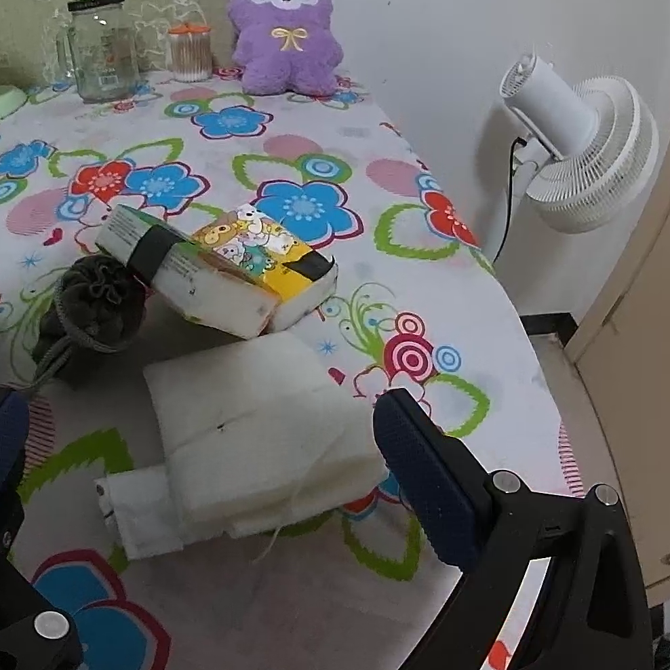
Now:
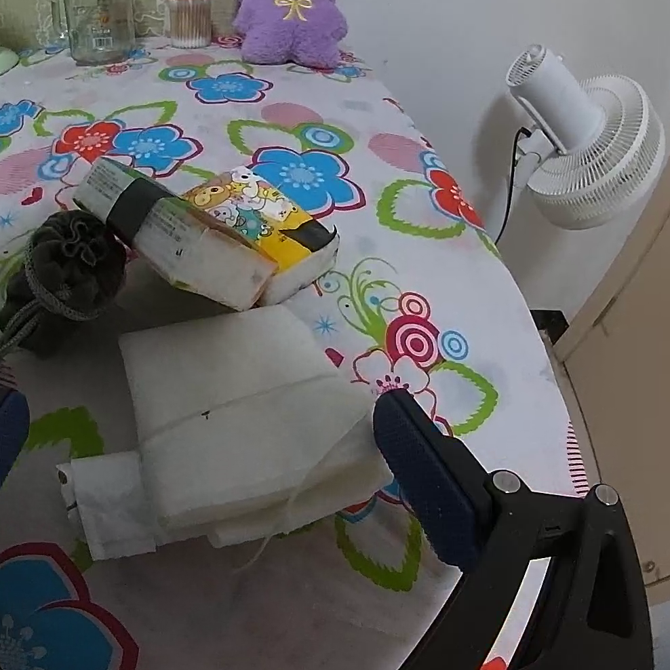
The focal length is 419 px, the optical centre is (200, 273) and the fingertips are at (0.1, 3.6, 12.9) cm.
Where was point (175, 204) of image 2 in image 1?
[188, 248]
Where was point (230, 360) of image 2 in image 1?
[241, 381]
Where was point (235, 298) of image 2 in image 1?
[244, 328]
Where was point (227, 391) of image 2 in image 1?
[239, 407]
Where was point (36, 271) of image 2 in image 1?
[66, 311]
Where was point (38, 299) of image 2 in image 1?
[70, 335]
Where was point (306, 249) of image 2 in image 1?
[307, 280]
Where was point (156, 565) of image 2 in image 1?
[184, 565]
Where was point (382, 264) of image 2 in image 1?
[380, 288]
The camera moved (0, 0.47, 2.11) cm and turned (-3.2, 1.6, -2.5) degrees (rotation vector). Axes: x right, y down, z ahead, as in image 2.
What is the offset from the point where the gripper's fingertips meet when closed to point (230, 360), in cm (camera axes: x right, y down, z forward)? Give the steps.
Same point in image 1: (241, 381)
Lens distortion: small
Corrected for the turn = (241, 381) rotated by (3.2, -1.6, 2.5) degrees = (225, 358)
Shift in x = 225 - 230 = -5 px, too small to triangulate
Depth by eye ≈ 13.6 cm
Right of the camera = (x - centre x) · depth / focal length = (230 - 200) · 13.6 / 419 = 1.0 cm
Down from the camera = (y - centre y) · depth / focal length = (360 - 273) · 13.6 / 419 = 2.8 cm
From the fingertips = (right, down, depth) - fingertips = (1.0, 2.8, 13.6) - (0.1, 3.6, 12.9) = (0.9, -0.8, 0.7) cm
Between the fingers? maybe
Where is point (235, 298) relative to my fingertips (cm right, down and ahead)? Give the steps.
Same point in image 1: (244, 328)
Lens distortion: small
Corrected for the turn = (244, 328) rotated by (3.2, -1.6, 2.5) degrees = (230, 306)
Shift in y = 306 - 298 = 8 px, too small to triangulate
Depth by eye ≈ 15.2 cm
Right of the camera = (x - centre x) · depth / focal length = (235 - 200) · 15.2 / 419 = 1.3 cm
Down from the camera = (y - centre y) · depth / focal length = (298 - 273) · 15.2 / 419 = 0.9 cm
From the fingertips = (right, down, depth) - fingertips = (1.3, 0.9, 15.2) - (0.1, 3.6, 12.9) = (1.2, -2.7, 2.3) cm
Between the fingers? no
